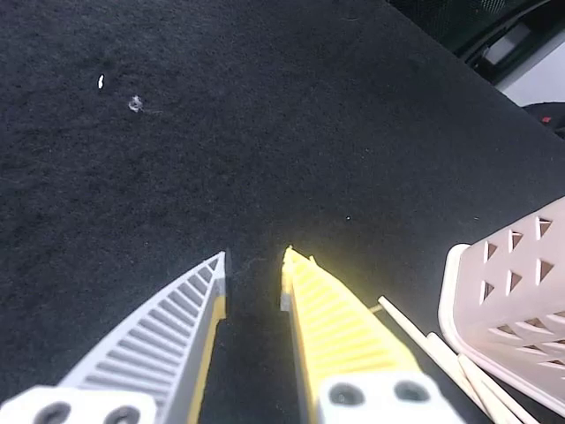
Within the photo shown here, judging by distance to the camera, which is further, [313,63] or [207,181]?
[313,63]

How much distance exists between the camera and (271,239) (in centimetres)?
20.2

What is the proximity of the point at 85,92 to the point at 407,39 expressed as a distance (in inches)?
10.26

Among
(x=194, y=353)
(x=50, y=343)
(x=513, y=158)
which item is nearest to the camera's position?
(x=194, y=353)

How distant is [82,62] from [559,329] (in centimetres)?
25.5

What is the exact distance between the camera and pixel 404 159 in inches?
10.52

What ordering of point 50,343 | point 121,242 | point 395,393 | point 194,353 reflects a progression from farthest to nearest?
point 121,242 > point 50,343 > point 194,353 > point 395,393

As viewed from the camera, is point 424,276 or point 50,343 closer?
point 50,343

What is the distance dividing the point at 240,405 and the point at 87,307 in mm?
72

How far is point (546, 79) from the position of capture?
4.405ft

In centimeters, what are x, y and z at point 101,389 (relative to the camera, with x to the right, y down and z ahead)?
(-3.5, 3.7, 8.1)

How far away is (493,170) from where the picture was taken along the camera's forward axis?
0.299 metres

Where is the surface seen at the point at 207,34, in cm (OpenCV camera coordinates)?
(-4.0, -10.6, 24.8)

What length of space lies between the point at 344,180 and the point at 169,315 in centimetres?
15.7

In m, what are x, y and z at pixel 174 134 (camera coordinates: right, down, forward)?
(-0.051, -0.037, 0.207)

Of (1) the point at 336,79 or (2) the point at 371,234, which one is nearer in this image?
(2) the point at 371,234

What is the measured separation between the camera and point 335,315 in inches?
4.20

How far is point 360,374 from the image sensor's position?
8.1cm

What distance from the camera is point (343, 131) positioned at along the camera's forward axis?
10.12 inches

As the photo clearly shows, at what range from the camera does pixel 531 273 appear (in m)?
0.183

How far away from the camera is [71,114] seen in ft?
0.622

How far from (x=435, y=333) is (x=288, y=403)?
9.4 cm
